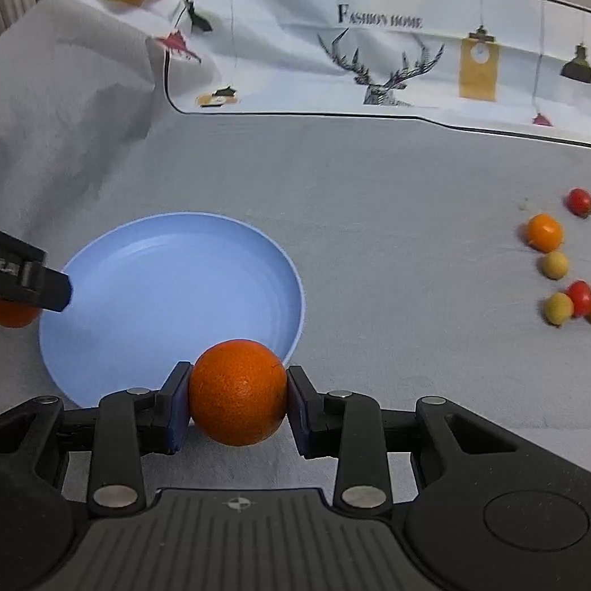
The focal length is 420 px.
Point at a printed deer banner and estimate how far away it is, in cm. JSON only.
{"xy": [280, 42], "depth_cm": 56.8}
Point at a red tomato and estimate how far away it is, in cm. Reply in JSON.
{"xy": [581, 294], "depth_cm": 27.7}
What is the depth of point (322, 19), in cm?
53.0
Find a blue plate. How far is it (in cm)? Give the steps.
Pixel: (167, 287)
Opposite edges: (39, 329), (297, 273)
Apparent size = sqrt((297 - 39)^2 + (329 - 273)^2) = 264 px
True size: about 19.9 cm
Depth = focal length * true size / apparent size = 420 * 19.9 / 264 = 31.7 cm
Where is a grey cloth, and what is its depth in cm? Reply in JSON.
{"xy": [396, 220], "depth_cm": 38.3}
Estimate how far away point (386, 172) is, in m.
0.43
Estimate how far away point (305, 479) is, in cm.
23.6
